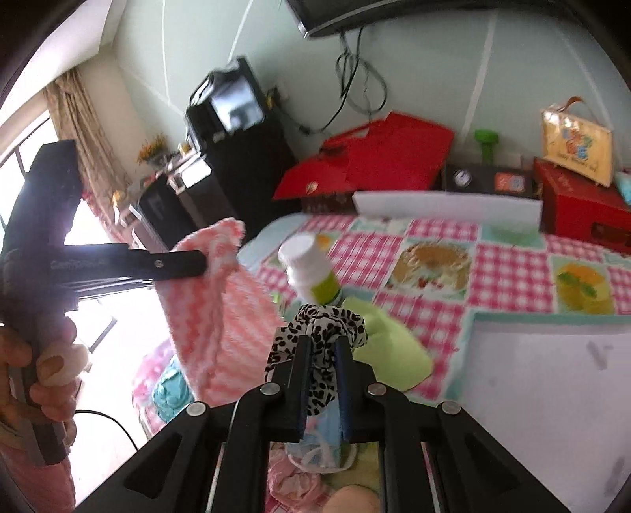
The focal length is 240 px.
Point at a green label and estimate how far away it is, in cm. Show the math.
Pixel: (327, 289)
Edges: (315, 299), (337, 282)
Size in pixels = sqrt((337 - 315)^2 + (299 - 282)^2) = 28 px
Real size: about 3.7 cm
Depth = focal length * real size / size in pixels = 240 * 3.7 / 28 = 31.7 cm
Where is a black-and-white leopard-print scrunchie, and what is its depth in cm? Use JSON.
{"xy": [323, 323], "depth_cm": 12.5}
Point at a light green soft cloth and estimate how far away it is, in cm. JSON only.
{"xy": [399, 362], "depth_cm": 23.4}
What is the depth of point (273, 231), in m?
0.59
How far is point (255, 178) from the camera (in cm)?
73.0
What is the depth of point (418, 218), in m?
0.45
